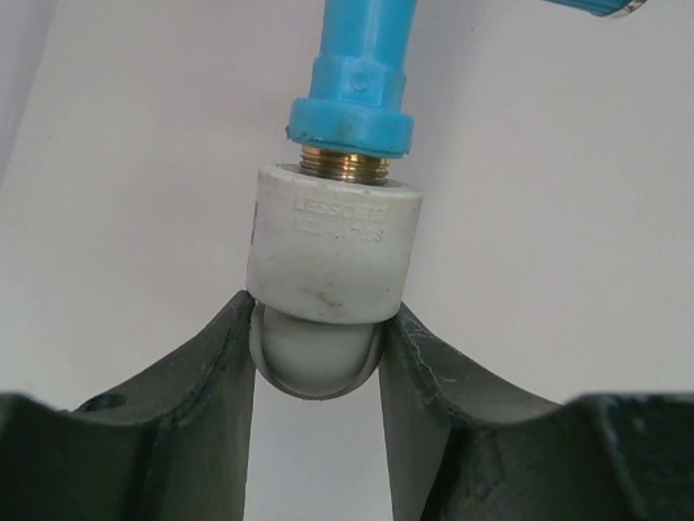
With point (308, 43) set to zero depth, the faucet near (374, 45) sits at -307 millimetres.
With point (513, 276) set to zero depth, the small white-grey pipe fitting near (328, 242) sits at -215 millimetres.
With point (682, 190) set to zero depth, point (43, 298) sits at 240 millimetres.
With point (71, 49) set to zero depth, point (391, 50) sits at -456 millimetres.
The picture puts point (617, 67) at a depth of 303 millimetres.
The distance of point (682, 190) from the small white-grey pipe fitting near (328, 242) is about 262 millimetres.
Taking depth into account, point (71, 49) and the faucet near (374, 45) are 593 millimetres apart.
